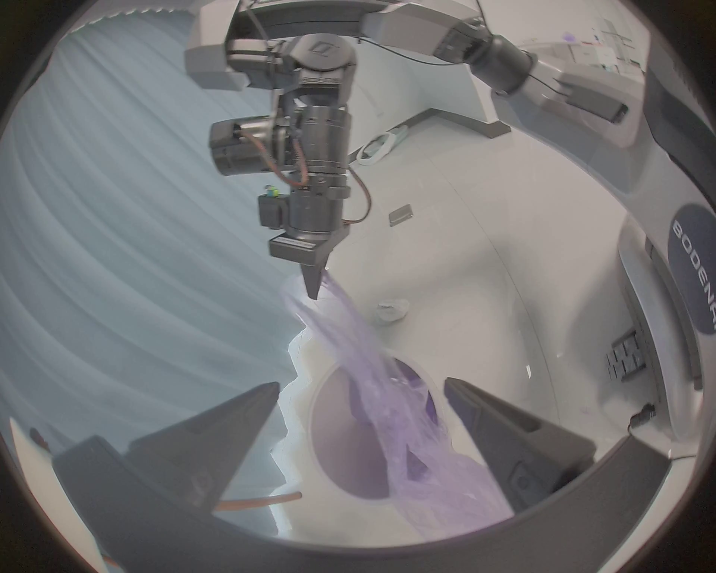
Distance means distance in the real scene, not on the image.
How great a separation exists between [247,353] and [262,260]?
0.364 metres

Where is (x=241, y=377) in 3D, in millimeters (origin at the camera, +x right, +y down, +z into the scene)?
(-365, 282, 513)

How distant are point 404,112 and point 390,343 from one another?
1959 mm

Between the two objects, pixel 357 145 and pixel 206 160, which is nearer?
pixel 206 160

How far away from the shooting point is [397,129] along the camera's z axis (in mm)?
1388

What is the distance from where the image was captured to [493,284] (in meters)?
0.447

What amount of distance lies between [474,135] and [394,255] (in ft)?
3.030

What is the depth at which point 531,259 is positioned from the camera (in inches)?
15.78

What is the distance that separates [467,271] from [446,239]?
0.161 m

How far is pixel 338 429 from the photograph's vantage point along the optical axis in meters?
0.313

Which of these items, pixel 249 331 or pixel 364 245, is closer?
pixel 249 331

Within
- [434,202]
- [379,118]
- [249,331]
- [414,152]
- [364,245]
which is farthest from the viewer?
[379,118]

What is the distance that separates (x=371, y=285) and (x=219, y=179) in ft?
2.474

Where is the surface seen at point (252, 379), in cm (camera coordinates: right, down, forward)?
(-34.0, 29.7, 53.7)

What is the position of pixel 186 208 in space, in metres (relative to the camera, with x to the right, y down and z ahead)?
(-0.579, -0.266, 0.489)

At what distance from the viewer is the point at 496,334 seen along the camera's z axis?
0.386 m

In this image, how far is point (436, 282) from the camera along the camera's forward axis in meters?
0.571

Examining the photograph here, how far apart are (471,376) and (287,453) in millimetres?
640

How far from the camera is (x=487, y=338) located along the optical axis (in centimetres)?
39.4

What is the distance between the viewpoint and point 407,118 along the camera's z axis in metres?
1.399

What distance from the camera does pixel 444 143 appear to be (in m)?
0.970

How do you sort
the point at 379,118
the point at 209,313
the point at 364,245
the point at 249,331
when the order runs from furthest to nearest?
the point at 379,118
the point at 364,245
the point at 249,331
the point at 209,313

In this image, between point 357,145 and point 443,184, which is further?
point 357,145
